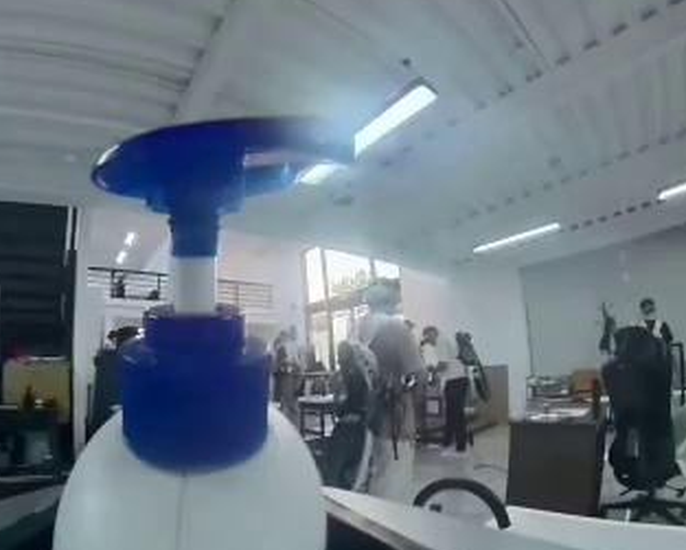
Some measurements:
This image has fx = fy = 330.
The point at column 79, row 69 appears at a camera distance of one hundred thirty-nine centimetres.
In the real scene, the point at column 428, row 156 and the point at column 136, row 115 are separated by two hundred forty-nine centimetres, point to point.
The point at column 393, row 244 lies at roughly five hundred sixteen centimetres from the camera.
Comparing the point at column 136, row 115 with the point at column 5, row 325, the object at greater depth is the point at column 5, row 325.
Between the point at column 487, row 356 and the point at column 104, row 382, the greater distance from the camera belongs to the point at column 487, row 356.
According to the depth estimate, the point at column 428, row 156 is three hundred nineteen centimetres from the camera.
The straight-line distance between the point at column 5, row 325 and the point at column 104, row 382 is one hundred seventy-four centimetres.
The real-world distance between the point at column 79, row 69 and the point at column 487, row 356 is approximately six hundred twenty-eight centimetres.
